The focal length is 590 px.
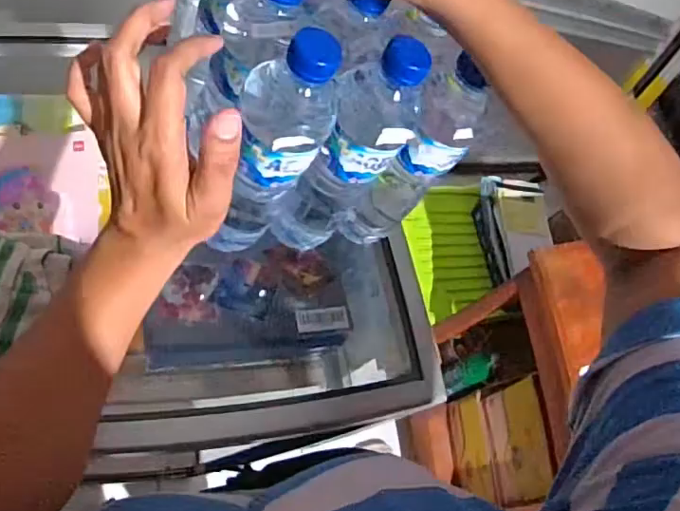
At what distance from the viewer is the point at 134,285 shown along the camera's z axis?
1.105 ft

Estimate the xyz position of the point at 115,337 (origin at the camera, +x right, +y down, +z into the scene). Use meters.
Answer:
(-0.135, 0.053, 0.340)

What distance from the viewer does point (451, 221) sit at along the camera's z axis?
1728 mm

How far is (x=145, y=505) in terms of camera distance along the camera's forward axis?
0.340 meters

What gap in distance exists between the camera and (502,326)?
1.504m

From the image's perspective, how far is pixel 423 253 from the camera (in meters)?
1.626

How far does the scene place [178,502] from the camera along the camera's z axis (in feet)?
1.131

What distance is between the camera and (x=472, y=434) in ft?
4.673

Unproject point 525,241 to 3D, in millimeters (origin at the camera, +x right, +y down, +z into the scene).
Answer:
(525, -17, 1578)

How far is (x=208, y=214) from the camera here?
1.032ft

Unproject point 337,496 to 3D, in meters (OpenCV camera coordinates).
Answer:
(0.009, 0.144, 0.335)

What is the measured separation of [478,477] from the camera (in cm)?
139.0
